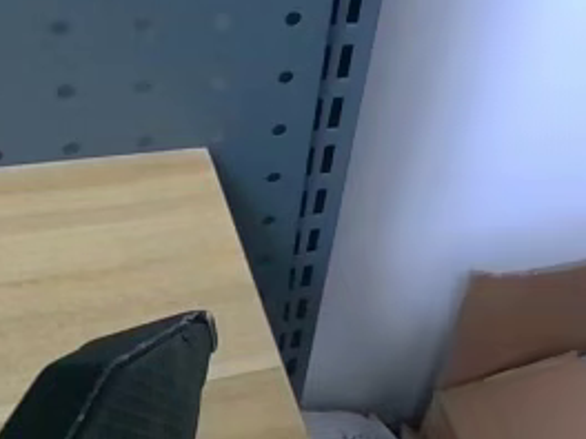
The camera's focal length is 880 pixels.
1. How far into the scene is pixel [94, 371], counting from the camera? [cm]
8.1 cm.
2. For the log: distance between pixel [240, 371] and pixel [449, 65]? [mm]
283 mm.
